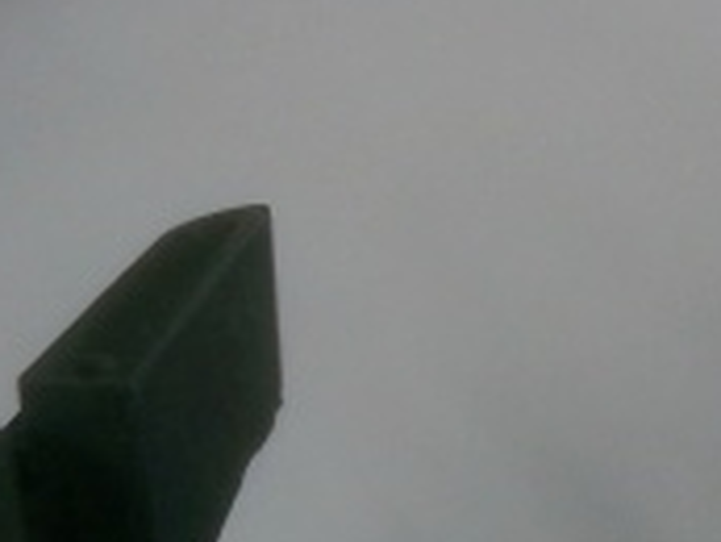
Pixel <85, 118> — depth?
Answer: Around 29.9 centimetres.
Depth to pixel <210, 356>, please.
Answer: Around 8.6 centimetres.
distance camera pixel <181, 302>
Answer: Around 8.2 centimetres.
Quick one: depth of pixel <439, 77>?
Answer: Around 29.0 centimetres.
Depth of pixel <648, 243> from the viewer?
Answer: Around 23.8 centimetres.
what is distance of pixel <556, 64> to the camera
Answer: Around 28.7 centimetres.
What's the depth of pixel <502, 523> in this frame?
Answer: Around 19.9 centimetres.
